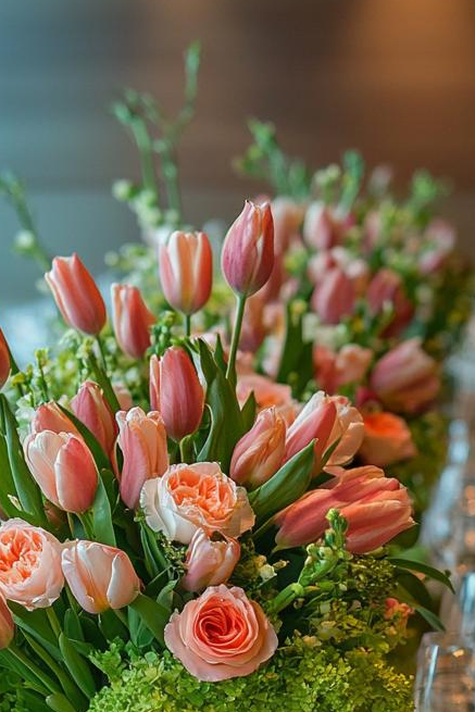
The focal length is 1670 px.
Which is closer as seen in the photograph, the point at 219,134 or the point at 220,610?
the point at 220,610

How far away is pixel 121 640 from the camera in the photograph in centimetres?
121

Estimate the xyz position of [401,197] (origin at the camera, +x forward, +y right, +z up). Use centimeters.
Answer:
(956, 92, 89)

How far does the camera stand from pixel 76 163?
9802 millimetres

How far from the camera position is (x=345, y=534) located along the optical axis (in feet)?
3.93

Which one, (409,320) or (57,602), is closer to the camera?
(57,602)

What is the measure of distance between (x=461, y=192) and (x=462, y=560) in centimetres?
748

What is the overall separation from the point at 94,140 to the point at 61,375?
27.6 ft

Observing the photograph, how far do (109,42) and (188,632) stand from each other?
8.86 m

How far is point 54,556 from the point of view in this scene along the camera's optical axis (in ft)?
3.79

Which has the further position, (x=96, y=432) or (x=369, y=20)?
(x=369, y=20)

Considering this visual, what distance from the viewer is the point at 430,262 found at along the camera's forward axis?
3.27 meters

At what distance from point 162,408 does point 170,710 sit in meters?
0.22

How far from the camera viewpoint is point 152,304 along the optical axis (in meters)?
2.20

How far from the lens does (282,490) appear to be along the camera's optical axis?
1228 mm

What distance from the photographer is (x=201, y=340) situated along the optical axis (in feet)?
4.29

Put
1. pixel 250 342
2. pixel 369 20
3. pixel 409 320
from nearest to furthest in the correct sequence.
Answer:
pixel 250 342, pixel 409 320, pixel 369 20

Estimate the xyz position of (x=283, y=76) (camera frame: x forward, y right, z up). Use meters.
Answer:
(9.65, 0.26, 1.58)

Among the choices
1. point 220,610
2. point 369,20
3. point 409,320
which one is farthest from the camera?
point 369,20

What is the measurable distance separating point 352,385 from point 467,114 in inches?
310

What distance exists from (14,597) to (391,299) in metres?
1.54

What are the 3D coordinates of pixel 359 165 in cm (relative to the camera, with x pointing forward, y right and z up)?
(293, 21, 33)

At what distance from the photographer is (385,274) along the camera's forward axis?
256 centimetres
